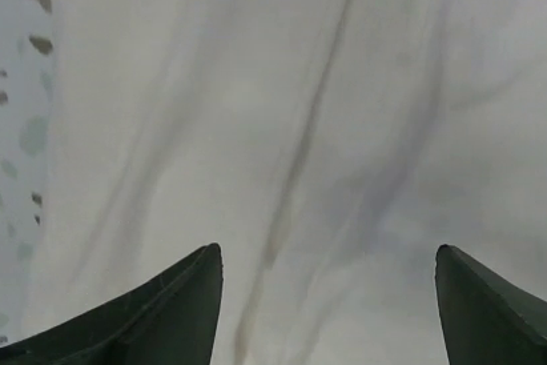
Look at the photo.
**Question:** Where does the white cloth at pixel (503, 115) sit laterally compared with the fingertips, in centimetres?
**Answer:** right 6.4

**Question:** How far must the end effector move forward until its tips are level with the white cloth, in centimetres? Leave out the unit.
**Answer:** 6.4

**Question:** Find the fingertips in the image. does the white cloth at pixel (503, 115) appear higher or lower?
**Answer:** higher

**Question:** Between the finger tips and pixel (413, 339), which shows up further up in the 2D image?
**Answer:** the finger tips

